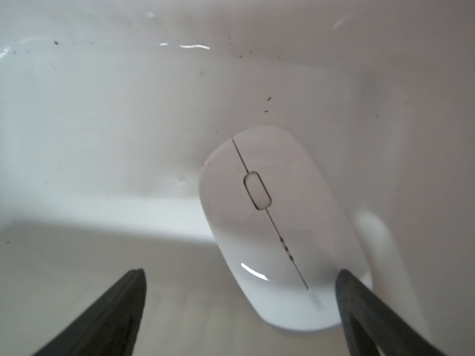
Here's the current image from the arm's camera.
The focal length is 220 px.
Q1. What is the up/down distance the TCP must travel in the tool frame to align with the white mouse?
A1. Up 0.016 metres.

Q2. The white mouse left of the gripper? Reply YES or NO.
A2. NO.

